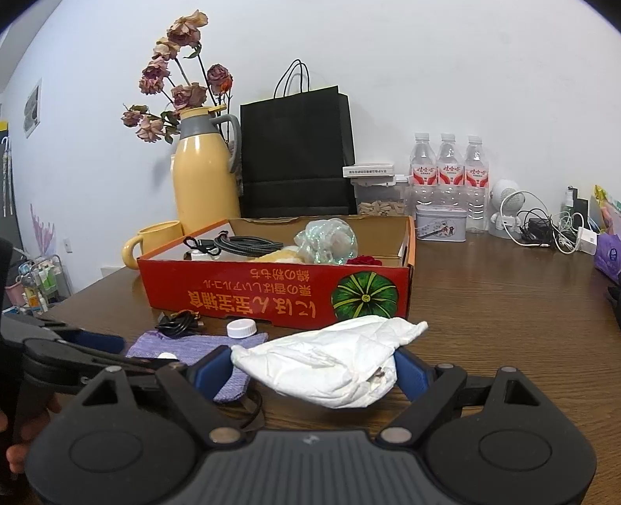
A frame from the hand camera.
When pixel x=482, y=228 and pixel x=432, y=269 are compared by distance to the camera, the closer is pixel x=432, y=269.
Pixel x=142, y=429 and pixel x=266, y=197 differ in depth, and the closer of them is pixel x=142, y=429.
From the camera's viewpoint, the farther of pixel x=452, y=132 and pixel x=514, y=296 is pixel x=452, y=132.
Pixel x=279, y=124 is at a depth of 61.8cm.
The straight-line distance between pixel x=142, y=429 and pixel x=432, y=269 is 42.5cm.
